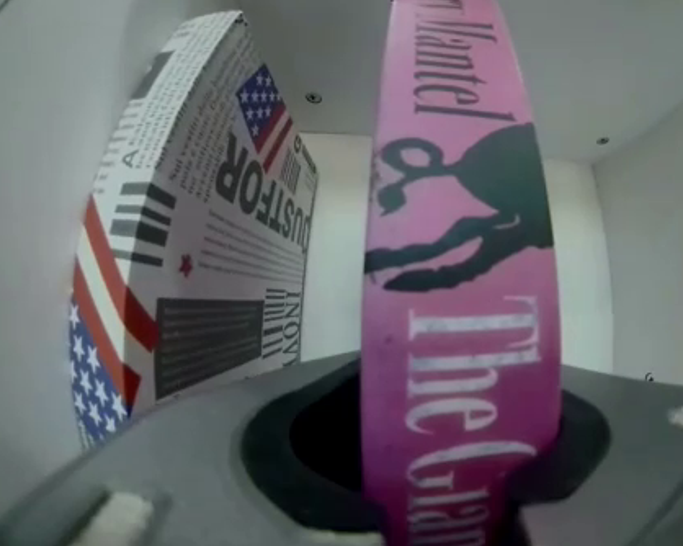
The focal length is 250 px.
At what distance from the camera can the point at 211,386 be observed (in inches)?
4.38

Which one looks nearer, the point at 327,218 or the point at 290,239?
the point at 290,239

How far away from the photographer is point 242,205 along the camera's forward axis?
5.09 inches

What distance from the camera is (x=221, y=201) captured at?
0.367ft

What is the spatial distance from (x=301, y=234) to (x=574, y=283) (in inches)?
11.43

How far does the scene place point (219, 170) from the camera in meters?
0.106

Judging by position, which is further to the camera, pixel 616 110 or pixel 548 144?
pixel 548 144

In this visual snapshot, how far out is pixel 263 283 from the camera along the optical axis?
162 millimetres

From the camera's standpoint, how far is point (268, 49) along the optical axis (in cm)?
14.6

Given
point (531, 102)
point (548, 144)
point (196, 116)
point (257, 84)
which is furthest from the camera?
point (548, 144)

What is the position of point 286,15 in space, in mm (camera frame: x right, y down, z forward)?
(-50, -164, 116)

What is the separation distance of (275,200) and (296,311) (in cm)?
9.9

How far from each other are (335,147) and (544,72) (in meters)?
0.212

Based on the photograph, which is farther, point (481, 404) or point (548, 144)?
point (548, 144)

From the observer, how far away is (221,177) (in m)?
0.108

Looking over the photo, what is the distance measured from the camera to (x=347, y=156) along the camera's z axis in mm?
245

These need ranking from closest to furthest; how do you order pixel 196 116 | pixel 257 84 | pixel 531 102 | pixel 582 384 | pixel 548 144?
pixel 582 384 → pixel 196 116 → pixel 257 84 → pixel 531 102 → pixel 548 144

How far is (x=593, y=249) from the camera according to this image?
0.618 ft

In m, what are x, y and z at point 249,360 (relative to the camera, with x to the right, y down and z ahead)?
(-0.054, 0.051, 0.147)

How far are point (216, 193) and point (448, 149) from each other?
0.099m

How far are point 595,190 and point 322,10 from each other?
349 millimetres

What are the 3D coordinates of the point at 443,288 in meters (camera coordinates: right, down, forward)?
(0.023, 0.004, 0.053)

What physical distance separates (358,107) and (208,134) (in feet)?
0.524
